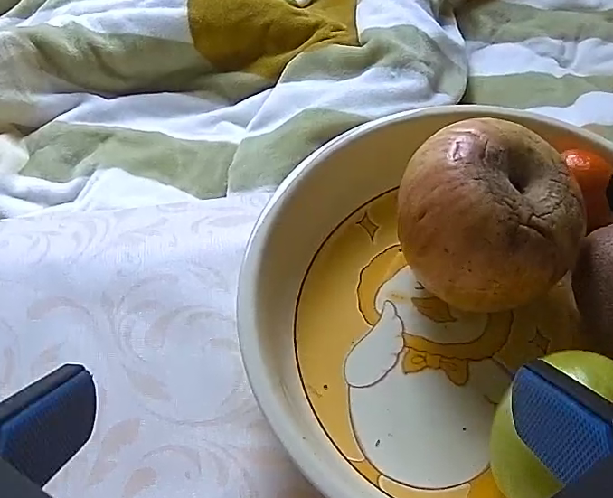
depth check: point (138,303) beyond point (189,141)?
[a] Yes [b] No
[b] No
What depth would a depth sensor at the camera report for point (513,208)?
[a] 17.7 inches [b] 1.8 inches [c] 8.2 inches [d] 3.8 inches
[c] 8.2 inches
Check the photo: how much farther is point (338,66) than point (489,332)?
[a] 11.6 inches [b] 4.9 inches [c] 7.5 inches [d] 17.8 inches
[a] 11.6 inches
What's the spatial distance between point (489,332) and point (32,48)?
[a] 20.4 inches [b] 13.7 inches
[a] 20.4 inches
